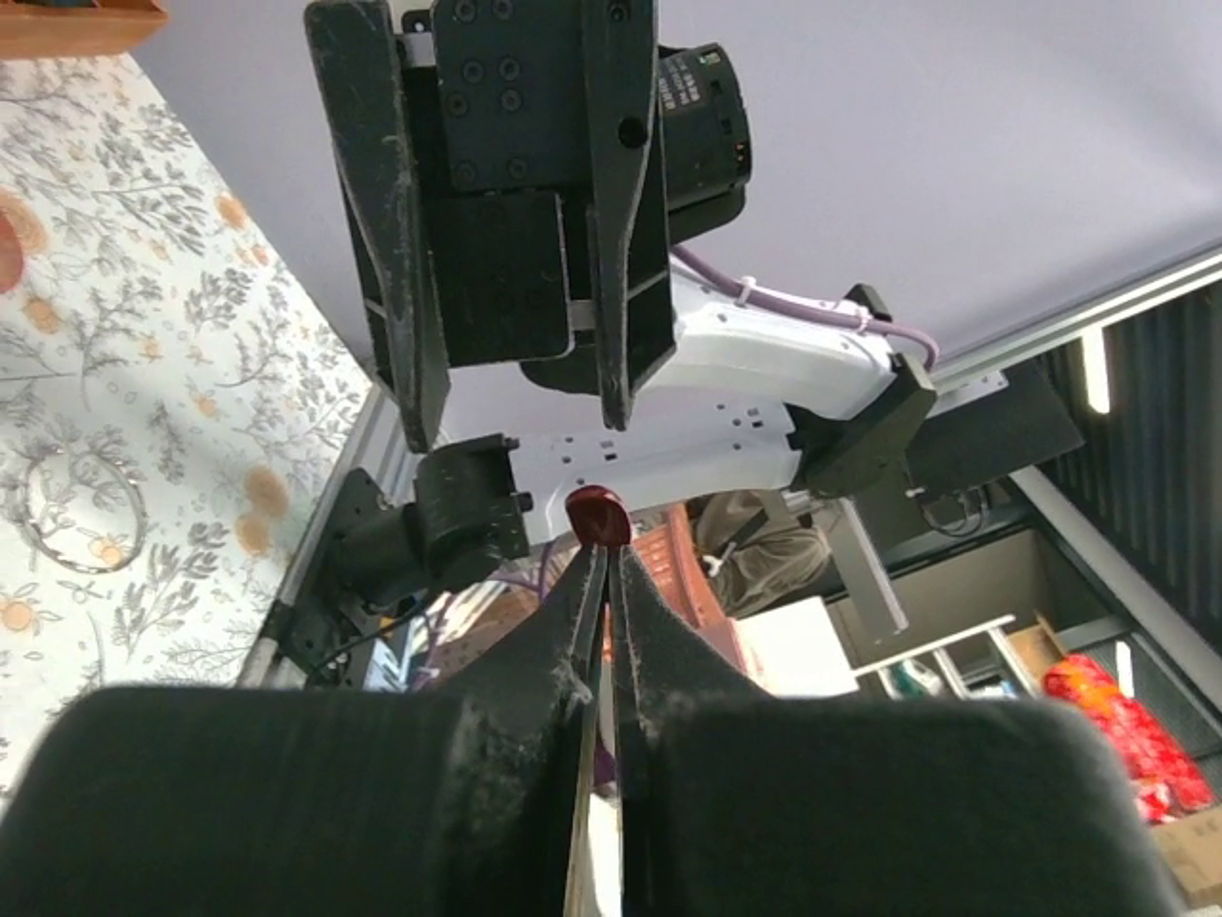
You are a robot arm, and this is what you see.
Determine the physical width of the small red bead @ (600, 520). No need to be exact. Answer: ~0.01 m
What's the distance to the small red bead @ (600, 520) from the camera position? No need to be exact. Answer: ~0.14 m
